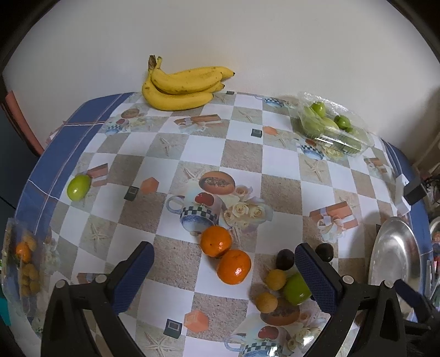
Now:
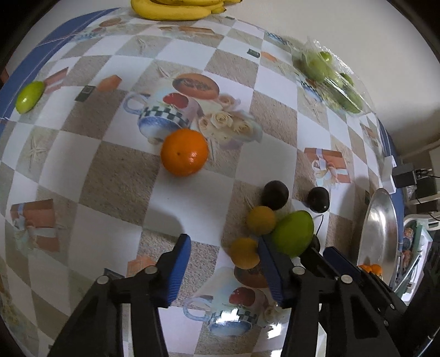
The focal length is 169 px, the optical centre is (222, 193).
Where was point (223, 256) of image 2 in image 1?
[252, 306]
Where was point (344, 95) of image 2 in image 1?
[342, 143]
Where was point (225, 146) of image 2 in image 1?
[246, 230]
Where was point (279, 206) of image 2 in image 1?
[288, 267]
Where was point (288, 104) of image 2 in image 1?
[291, 177]
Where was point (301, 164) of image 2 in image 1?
[307, 228]
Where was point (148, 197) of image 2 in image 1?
[197, 273]
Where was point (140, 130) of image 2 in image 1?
[183, 226]
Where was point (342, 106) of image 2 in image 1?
[343, 151]
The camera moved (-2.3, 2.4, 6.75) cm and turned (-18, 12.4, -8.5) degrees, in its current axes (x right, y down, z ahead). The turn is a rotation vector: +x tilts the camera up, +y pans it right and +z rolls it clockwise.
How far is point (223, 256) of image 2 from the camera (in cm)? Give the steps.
Same point in image 1: (252, 306)
Lens distortion: too large to triangulate
Depth by eye ≈ 13.9 cm
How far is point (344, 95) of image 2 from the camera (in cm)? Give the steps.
Same point in image 1: (342, 143)
Lens distortion: too large to triangulate
Depth by eye ≈ 21.6 cm
